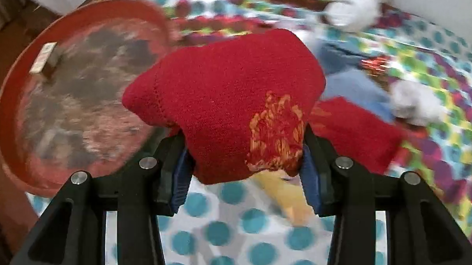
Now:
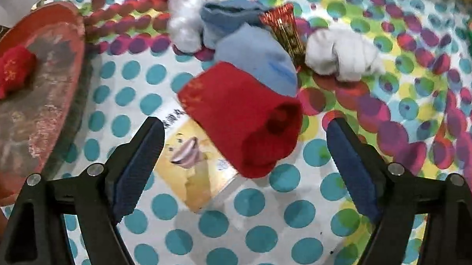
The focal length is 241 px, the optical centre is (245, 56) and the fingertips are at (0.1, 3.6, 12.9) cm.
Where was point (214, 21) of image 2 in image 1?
[327, 58]
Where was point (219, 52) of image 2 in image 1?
[328, 86]
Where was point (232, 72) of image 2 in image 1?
[354, 106]
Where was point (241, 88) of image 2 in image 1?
[366, 121]
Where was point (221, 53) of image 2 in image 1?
[330, 87]
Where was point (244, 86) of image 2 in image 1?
[369, 120]
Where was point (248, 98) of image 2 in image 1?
[376, 128]
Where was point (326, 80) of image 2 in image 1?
[399, 122]
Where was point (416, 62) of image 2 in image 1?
[463, 115]
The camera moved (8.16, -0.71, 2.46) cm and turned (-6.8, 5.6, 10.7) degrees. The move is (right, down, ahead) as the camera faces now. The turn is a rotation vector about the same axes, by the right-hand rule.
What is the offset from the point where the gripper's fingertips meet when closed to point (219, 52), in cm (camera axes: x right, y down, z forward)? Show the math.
In image 1: (328, 86)
Lens distortion: small
With the camera's turn undone = (328, 86) rotated by (6.8, -5.6, -10.7) degrees = (304, 44)
Disparity in x = 304 - 219 = 85 px
Pixels from centre = 304 - 245 = 59 px
Depth = (focal length · move right - pixels from centre · move ahead) / disparity = (241 · 8.16 - 59 · 2.46) / 85 = (1966.56 - 145.14) / 85 = 1821.42 / 85 = 21.4 cm
Right of the camera = (x - centre x) · depth / focal length = (219 - 245) · 21.4 / 241 = -2.3 cm
Down from the camera = (y - centre y) · depth / focal length = (52 - 56) · 21.4 / 241 = -0.4 cm
From the fingertips = (right, down, depth) - fingertips = (-2.3, -0.4, 21.4) - (0.1, 3.6, 12.9) = (-2.4, -4.0, 8.5) cm
Between the fingers? no
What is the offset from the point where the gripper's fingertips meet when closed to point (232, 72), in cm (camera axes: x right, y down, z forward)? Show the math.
In image 1: (354, 106)
Lens distortion: too large to triangulate
Estimated depth ≈ 16.4 cm
Right of the camera = (x - centre x) · depth / focal length = (232 - 245) · 16.4 / 241 = -0.9 cm
Down from the camera = (y - centre y) · depth / focal length = (72 - 56) · 16.4 / 241 = 1.1 cm
From the fingertips = (right, down, depth) - fingertips = (-0.9, 1.1, 16.4) - (0.1, 3.6, 12.9) = (-1.0, -2.5, 3.5) cm
Between the fingers? no
